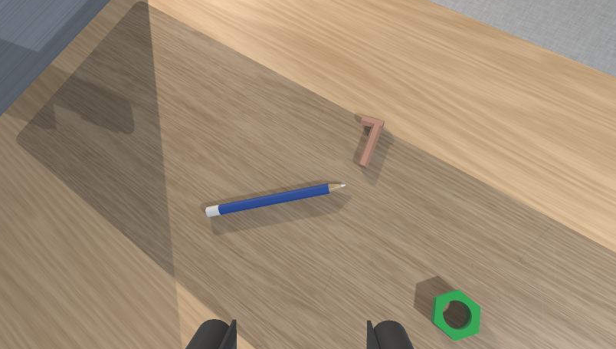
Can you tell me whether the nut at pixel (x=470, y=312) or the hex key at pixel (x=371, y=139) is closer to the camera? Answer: That's the nut.
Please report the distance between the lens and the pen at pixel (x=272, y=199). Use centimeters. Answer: The depth is 32.5 cm.
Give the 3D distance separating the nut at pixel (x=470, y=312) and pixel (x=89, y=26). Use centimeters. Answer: Looks like 53.8 cm.
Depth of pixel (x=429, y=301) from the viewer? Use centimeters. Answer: 28.3 cm.
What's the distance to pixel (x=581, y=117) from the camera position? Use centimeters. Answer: The depth is 30.7 cm.
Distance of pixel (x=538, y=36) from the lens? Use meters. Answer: 1.123 m or so.
